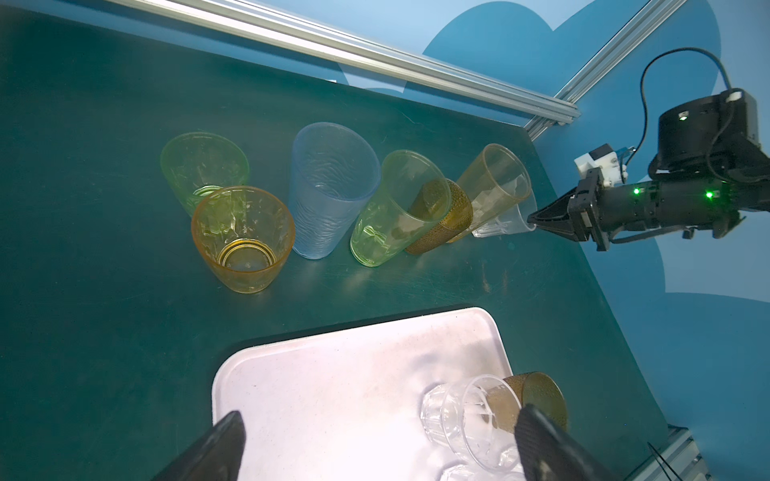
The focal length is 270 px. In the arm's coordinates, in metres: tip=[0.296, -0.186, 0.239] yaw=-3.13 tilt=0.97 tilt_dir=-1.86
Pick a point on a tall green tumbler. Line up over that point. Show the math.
Tall green tumbler: pixel (396, 209)
Spot straight below the gripper: (289, 411)
Error right in the picture ≈ 0.058 m
Error up in the picture ≈ 0.161 m
Picture right, in the arm's axes = (cos(yaw), sin(yaw)) = (cos(-3.13), sin(-3.13)) = (-1.000, -0.012)
Picture up, in the arm's axes = (-sin(yaw), cos(yaw)) = (0.012, -1.000)
Move = error right × picture right + error up × picture up = 0.058 × (-1.000, -0.012) + 0.161 × (0.012, -1.000) = (-0.056, -0.162) m
Target = tip + move = (0.296, -0.186) + (-0.056, -0.162) = (0.240, -0.348) m
Length of the move = √((-0.056)² + (-0.162)²) = 0.171 m
Lined up to begin with (within 0.02 m)? 0.171 ≥ 0.02, so no
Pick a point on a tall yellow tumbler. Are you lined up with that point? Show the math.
Tall yellow tumbler: pixel (491, 178)
Spot straight below the gripper: (289, 411)
Error right in the picture ≈ 0.191 m
Error up in the picture ≈ 0.239 m
Picture right, in the arm's axes = (cos(yaw), sin(yaw)) = (cos(-3.13), sin(-3.13)) = (-1.000, -0.012)
Picture up, in the arm's axes = (-sin(yaw), cos(yaw)) = (0.012, -1.000)
Move = error right × picture right + error up × picture up = 0.191 × (-1.000, -0.012) + 0.239 × (0.012, -1.000) = (-0.188, -0.241) m
Target = tip + move = (0.296, -0.186) + (-0.188, -0.241) = (0.108, -0.427) m
Length of the move = √((-0.188)² + (-0.241)²) = 0.306 m
Lined up (within 0.02 m)? 0.306 ≥ 0.02, so no
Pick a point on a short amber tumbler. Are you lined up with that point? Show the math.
Short amber tumbler: pixel (242, 237)
Spot straight below the gripper: (289, 411)
Error right in the picture ≈ -0.078 m
Error up in the picture ≈ 0.166 m
Picture right, in the arm's axes = (cos(yaw), sin(yaw)) = (cos(-3.13), sin(-3.13)) = (-1.000, -0.012)
Picture up, in the arm's axes = (-sin(yaw), cos(yaw)) = (0.012, -1.000)
Move = error right × picture right + error up × picture up = -0.078 × (-1.000, -0.012) + 0.166 × (0.012, -1.000) = (0.080, -0.165) m
Target = tip + move = (0.296, -0.186) + (0.080, -0.165) = (0.376, -0.351) m
Length of the move = √(0.080² + (-0.165)²) = 0.183 m
Lined up (within 0.02 m)? 0.183 ≥ 0.02, so no
